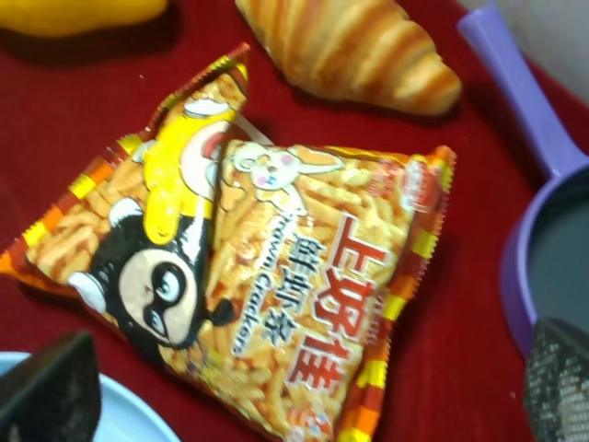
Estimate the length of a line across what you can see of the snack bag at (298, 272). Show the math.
True span ≈ 9.4 cm
Edges: (214, 244), (402, 307)
Span in pixels = sqrt((402 - 214)^2 + (307 - 244)^2) = 198 px
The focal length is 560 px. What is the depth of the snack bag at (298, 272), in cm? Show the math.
Distance from the camera = focal length * true span / span in pixels = 560 * 9.4 / 198 = 26.6 cm
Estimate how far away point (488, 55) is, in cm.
30.5
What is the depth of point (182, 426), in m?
0.28
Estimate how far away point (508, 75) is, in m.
0.30
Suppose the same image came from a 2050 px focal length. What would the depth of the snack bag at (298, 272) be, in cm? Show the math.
Distance from the camera = focal length * true span / span in pixels = 2050 * 9.4 / 198 = 97.3 cm
